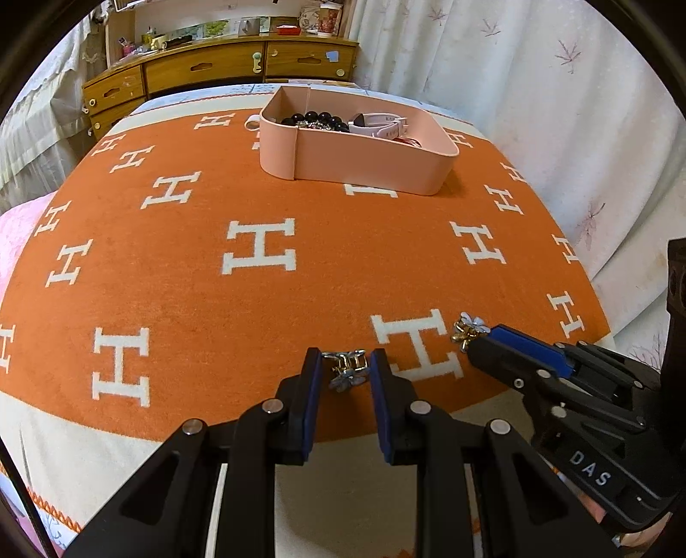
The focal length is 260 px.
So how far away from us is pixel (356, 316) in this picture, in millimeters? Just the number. 148
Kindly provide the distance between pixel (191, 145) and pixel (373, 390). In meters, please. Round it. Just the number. 0.29
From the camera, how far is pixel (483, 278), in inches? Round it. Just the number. 7
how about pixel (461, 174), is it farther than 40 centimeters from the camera No.
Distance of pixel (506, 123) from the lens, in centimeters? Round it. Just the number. 34
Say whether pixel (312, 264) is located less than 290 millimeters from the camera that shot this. Yes.
